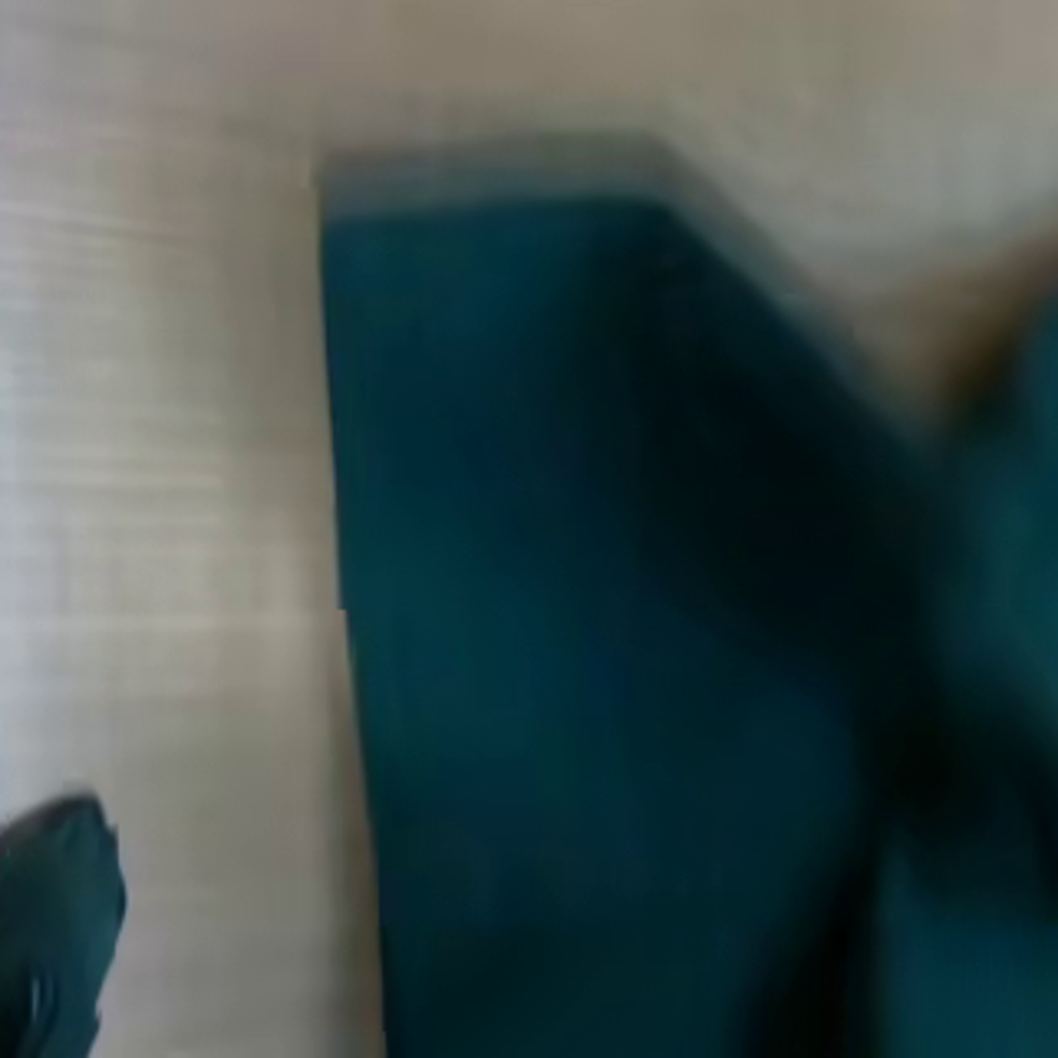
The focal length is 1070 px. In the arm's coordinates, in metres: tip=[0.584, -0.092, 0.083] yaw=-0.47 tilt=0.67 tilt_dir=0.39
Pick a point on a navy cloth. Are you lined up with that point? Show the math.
Navy cloth: pixel (815, 674)
Where the gripper would land if it went straight down: (389, 689)
Offset right in the picture ≈ 0.085 m
Offset up in the picture ≈ -0.003 m
Picture right, in the arm's axes = (cos(yaw), sin(yaw)) = (cos(-0.47), sin(-0.47)) = (0.892, -0.453)
Picture up, in the arm's axes = (-sin(yaw), cos(yaw)) = (0.453, 0.892)
Move = offset right · picture right + offset up · picture up = 0.085 · (0.892, -0.453) + (-0.003) · (0.453, 0.892) = (0.074, -0.041) m
Target = tip + move = (0.584, -0.092) + (0.074, -0.041) = (0.658, -0.133) m
Length of the move = √(0.074² + (-0.041)²) = 0.085 m
Lined up (within 0.02 m)? 0.085 ≥ 0.02, so no
